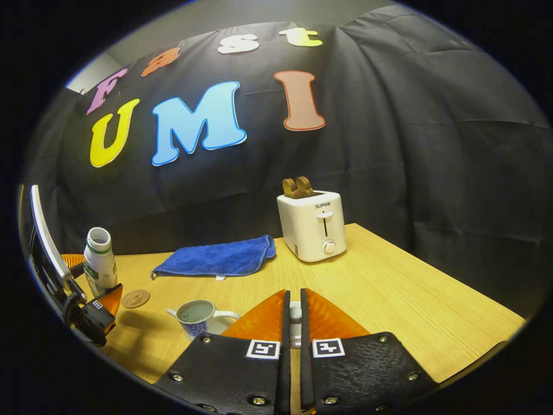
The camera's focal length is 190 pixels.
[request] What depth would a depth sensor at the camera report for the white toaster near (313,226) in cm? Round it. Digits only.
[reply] 40
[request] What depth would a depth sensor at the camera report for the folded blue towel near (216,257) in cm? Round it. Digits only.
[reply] 47
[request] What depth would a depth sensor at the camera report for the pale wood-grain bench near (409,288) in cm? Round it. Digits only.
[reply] 21
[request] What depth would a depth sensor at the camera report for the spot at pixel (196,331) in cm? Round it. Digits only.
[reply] 16
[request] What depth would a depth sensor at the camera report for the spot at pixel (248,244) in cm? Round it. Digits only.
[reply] 54
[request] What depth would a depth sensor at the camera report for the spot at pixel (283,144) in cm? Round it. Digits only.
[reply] 63
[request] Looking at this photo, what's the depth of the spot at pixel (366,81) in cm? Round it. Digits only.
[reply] 55
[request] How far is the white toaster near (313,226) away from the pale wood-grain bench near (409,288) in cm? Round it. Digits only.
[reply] 25
